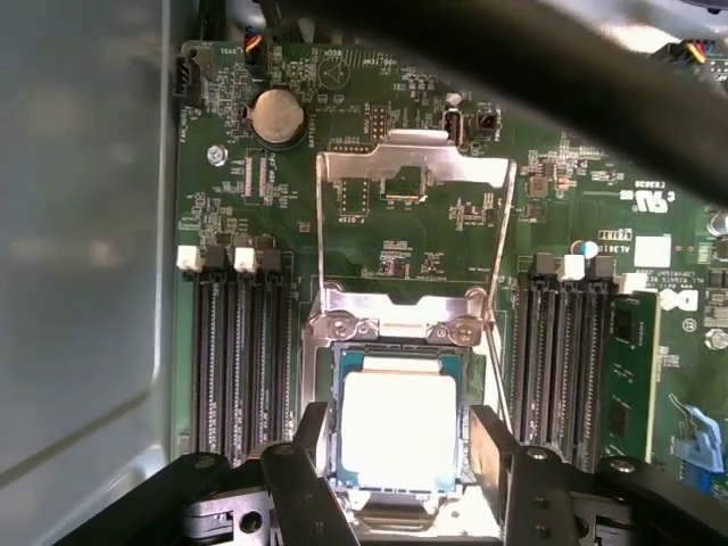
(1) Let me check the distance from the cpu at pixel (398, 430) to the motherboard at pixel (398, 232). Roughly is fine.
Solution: 75 millimetres.
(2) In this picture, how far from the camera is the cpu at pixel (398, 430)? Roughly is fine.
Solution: 168 millimetres.
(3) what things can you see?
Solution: motherboard, cpu, open socket bracket, memory slots, a ram stick, coin battery, black cable, blue clip, gripper fingers
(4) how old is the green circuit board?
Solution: can't tell from the photo
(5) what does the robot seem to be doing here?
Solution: it looks like it's installing or removing a processor in a computer's open socket.
